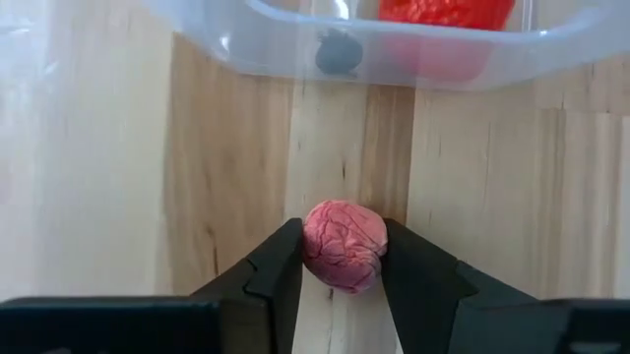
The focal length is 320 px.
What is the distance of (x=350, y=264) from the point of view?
0.09 m

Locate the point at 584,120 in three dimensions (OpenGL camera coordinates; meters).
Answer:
(0.097, 0.022, -0.115)

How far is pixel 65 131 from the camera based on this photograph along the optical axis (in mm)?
110

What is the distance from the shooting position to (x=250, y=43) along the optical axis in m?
0.11

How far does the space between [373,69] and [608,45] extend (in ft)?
0.28

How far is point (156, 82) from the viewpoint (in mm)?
111

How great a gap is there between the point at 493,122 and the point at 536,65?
0.086 ft

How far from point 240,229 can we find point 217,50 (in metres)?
0.06

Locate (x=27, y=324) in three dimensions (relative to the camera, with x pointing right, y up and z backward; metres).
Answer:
(-0.032, -0.016, -0.035)

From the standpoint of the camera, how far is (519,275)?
11.5cm

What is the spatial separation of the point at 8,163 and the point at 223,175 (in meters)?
0.07

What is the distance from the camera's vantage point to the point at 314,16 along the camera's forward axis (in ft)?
0.36

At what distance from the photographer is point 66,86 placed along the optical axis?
0.360 feet

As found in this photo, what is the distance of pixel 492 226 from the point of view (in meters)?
0.12

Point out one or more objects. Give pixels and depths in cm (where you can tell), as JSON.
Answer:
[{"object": "desk", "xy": [119, 198], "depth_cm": 11.1}, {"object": "small red wrinkled fruit", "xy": [344, 244], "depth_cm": 9.2}, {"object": "clear tub", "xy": [394, 53]}]
